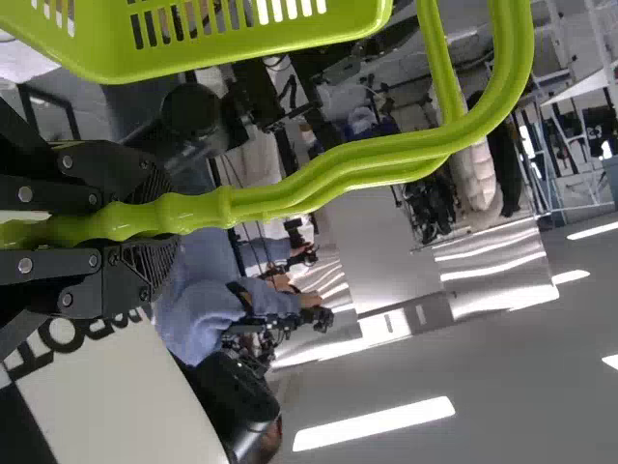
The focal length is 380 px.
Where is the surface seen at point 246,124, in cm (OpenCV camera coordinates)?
(-7.7, -13.0, 47.5)

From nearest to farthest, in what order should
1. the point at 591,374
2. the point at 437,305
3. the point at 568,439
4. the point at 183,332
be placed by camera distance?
1. the point at 183,332
2. the point at 568,439
3. the point at 591,374
4. the point at 437,305

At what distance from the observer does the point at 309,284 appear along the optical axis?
12.964ft

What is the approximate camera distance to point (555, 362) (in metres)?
3.04

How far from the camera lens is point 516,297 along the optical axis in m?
3.70

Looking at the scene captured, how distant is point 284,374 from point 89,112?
3.38 metres

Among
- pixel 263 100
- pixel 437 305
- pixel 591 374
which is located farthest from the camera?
pixel 437 305

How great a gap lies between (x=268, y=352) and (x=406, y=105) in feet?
10.39

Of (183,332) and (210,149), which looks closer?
(210,149)

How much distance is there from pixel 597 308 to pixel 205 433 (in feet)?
15.20

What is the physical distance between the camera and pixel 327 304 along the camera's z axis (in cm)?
396.3

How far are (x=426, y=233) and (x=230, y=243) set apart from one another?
2.47m

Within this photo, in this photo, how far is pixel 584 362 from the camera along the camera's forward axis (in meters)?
2.90

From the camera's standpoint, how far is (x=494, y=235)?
3.62 meters

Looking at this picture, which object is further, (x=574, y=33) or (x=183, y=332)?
(x=574, y=33)

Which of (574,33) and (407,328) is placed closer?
(574,33)

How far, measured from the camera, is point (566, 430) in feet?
7.44

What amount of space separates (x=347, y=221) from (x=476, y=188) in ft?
4.27

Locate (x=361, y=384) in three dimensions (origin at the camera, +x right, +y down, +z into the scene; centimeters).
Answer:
(52.3, 152.9, 370.7)

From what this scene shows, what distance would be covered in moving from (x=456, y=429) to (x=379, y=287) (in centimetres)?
158.8

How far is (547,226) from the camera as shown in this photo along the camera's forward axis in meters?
7.66

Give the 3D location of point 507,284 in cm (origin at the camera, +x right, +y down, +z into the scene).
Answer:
(195.0, 55.2, 369.0)

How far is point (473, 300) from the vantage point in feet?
12.30
